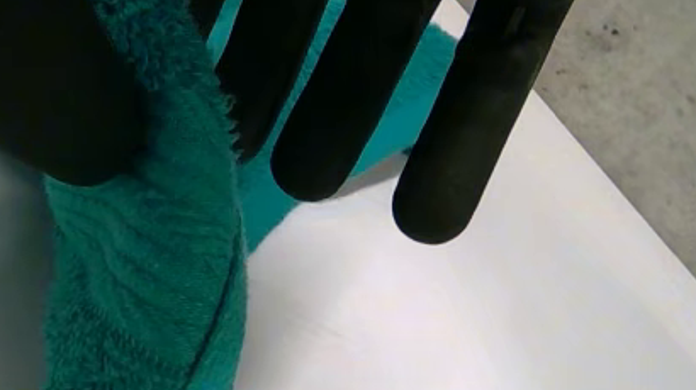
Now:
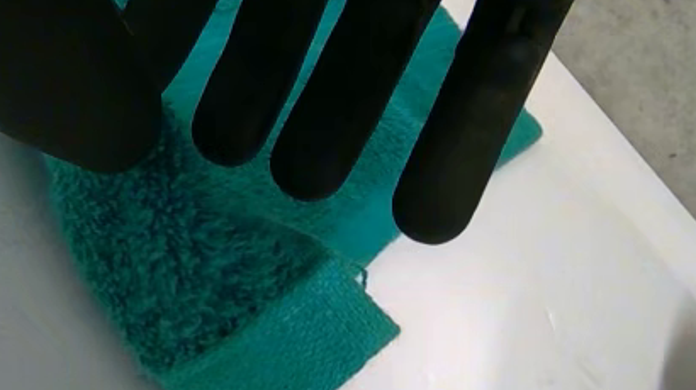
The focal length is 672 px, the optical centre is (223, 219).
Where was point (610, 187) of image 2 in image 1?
[639, 286]
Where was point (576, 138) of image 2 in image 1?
[605, 235]
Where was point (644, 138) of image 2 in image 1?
[671, 230]
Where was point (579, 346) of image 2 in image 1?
out of view
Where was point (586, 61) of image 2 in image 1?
[613, 153]
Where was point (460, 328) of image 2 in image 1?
out of view
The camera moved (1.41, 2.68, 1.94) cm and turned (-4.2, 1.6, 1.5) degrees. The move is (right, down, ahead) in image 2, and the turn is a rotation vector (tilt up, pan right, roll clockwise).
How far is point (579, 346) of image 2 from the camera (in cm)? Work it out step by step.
In image 1: out of view, so can't triangulate
Estimated depth ~ 27.4 cm
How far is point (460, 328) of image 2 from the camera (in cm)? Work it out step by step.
In image 1: out of view, so can't triangulate
Estimated depth ~ 22.6 cm
